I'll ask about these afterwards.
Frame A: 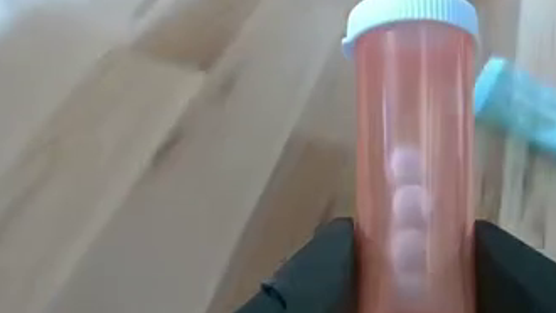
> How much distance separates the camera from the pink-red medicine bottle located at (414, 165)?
9.7 cm
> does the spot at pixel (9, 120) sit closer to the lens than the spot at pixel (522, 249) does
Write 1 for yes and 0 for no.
0
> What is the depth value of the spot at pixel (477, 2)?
28.5 cm
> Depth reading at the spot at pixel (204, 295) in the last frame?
17.9 cm
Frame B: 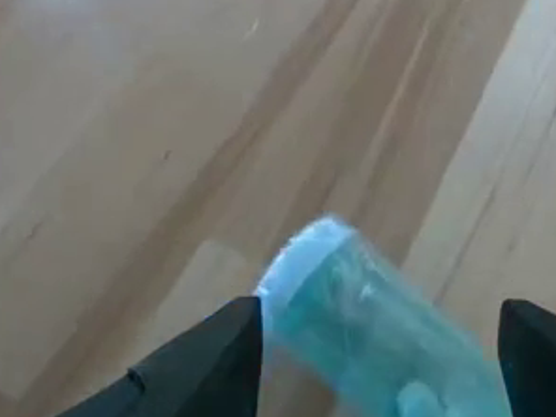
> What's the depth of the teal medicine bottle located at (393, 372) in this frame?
11.5 cm
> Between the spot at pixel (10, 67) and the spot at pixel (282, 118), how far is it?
7.5 cm
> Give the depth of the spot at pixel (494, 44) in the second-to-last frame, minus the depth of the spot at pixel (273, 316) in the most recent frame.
14.9 cm
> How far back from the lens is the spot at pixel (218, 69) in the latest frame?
16.6 cm
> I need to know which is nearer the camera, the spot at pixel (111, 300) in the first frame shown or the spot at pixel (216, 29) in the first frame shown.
The spot at pixel (111, 300) in the first frame shown
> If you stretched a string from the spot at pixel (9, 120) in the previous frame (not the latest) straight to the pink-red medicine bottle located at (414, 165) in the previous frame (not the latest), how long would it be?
17.5 cm
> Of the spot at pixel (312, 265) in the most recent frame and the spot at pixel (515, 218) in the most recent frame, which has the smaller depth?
The spot at pixel (312, 265) in the most recent frame
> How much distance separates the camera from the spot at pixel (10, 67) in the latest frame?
17.1 cm
